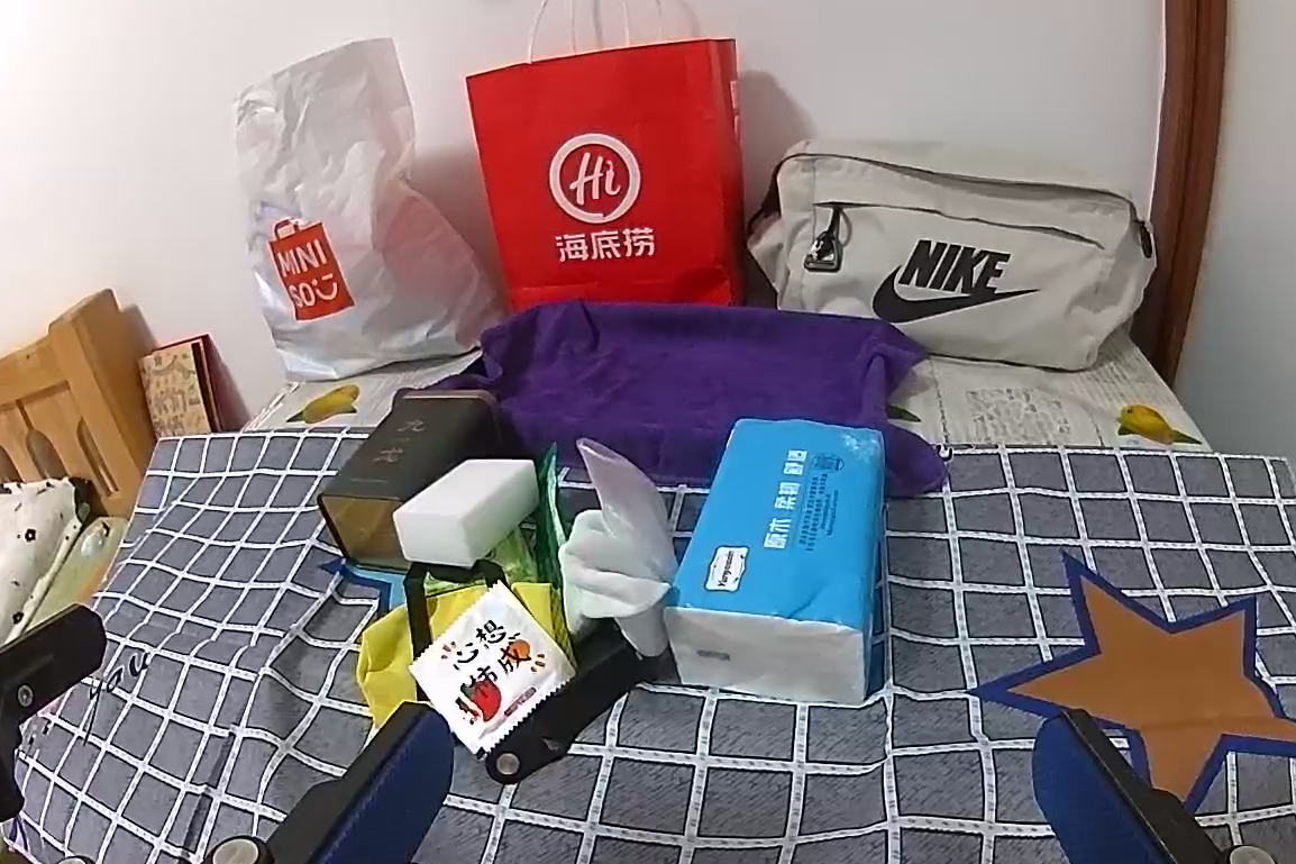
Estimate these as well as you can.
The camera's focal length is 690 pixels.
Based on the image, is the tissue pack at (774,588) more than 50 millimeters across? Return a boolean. True
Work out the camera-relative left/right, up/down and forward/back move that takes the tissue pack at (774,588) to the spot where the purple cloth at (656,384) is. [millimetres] Left 83 millimeters, up 136 millimeters, forward 256 millimeters
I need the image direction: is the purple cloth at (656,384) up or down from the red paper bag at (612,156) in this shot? Down
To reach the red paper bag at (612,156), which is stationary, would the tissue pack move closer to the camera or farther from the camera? Farther
